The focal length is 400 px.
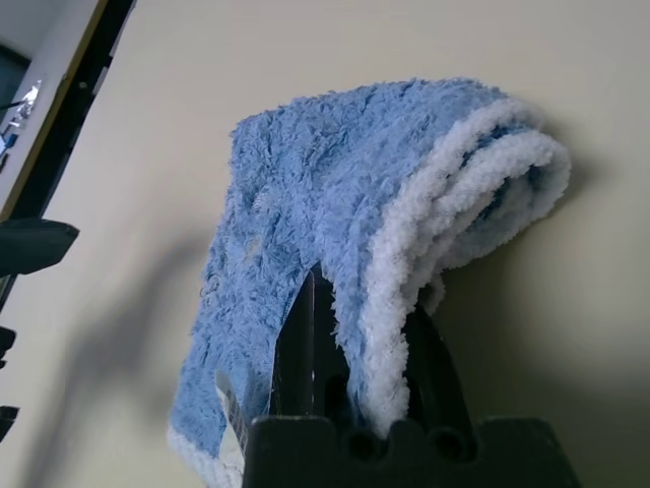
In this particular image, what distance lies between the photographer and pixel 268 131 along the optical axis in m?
0.151

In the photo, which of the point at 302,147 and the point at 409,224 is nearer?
the point at 409,224

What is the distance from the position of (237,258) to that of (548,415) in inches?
4.17

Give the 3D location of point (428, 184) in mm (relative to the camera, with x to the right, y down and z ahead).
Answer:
(23, -13, 85)

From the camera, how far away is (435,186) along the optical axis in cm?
8.5

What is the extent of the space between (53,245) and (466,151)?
0.618 ft

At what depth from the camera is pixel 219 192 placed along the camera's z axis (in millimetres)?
245

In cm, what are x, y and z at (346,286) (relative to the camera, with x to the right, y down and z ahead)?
(0.6, 0.9, 8.6)

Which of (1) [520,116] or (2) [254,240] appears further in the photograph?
(2) [254,240]

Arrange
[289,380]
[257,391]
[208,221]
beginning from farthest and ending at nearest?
[208,221]
[257,391]
[289,380]

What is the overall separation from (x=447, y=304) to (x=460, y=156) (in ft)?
0.177

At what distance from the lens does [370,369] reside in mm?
75

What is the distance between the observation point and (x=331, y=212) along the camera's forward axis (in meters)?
0.104

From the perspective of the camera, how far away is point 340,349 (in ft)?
0.268

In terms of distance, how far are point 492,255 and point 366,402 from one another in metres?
0.067

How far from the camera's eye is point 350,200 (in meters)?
0.098

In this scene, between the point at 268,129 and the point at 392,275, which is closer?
the point at 392,275

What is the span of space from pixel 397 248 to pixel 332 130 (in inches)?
2.28

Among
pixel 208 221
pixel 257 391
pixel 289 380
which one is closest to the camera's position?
pixel 289 380

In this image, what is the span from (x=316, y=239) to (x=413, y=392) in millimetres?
49

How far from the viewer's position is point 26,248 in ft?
0.602

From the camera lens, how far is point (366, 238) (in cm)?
8.7

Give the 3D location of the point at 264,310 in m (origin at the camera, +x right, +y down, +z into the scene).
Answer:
(-0.018, 0.021, 0.128)
